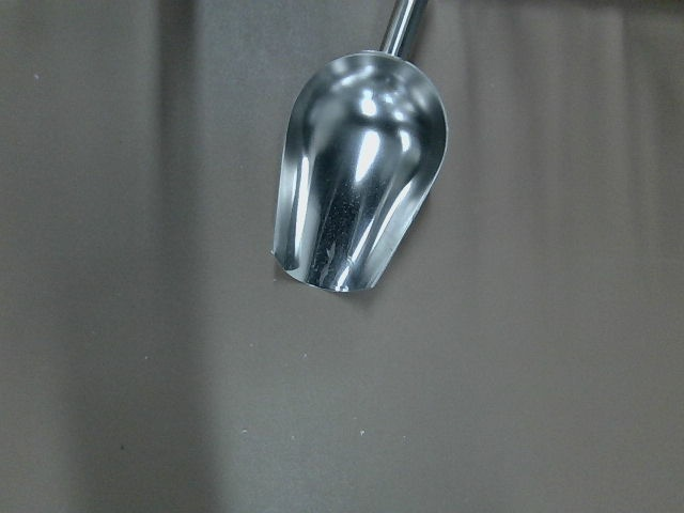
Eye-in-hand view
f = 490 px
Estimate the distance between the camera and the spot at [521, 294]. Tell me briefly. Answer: Depth: 13.7 in.
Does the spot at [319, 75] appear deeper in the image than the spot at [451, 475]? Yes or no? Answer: No.
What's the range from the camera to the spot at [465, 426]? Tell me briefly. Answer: Approximately 13.4 in.
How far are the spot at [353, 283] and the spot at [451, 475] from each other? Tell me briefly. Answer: 5.9 in
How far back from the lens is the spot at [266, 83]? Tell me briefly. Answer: Estimated at 12.9 in.
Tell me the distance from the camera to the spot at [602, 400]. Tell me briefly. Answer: Maybe 13.9 in.
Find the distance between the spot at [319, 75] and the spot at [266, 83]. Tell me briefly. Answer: Around 2.0 in, point to point.
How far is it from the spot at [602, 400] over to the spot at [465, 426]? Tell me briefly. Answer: Close to 4.1 in.
